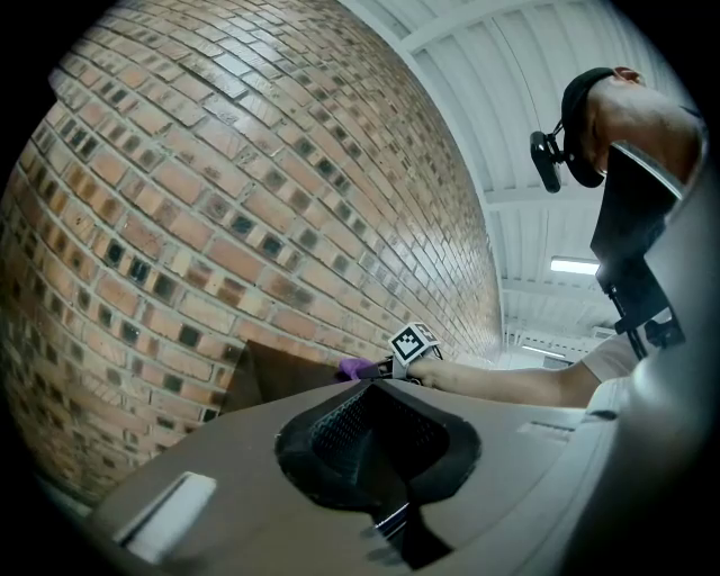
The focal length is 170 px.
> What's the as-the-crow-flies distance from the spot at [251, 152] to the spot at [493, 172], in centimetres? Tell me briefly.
Around 195.5 cm, point to point.
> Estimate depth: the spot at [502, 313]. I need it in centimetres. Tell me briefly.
It's 271.7 cm away.
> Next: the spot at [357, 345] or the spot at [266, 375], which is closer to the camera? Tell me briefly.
The spot at [266, 375] is closer to the camera.
